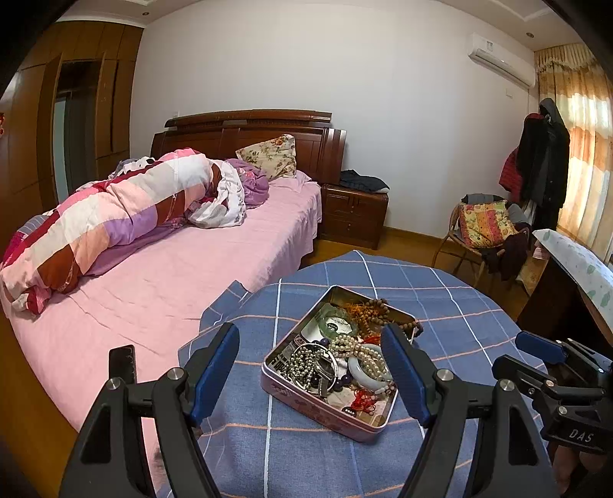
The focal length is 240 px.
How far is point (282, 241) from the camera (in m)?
0.969
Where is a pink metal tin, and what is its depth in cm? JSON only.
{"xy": [310, 408], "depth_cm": 21.5}
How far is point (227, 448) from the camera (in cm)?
18.3
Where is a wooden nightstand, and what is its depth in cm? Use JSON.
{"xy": [354, 215], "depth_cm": 183.7}
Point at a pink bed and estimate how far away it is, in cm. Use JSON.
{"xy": [153, 276], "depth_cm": 62.9}
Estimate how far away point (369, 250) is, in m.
1.923
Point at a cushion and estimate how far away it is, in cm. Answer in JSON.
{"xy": [485, 226], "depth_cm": 125.4}
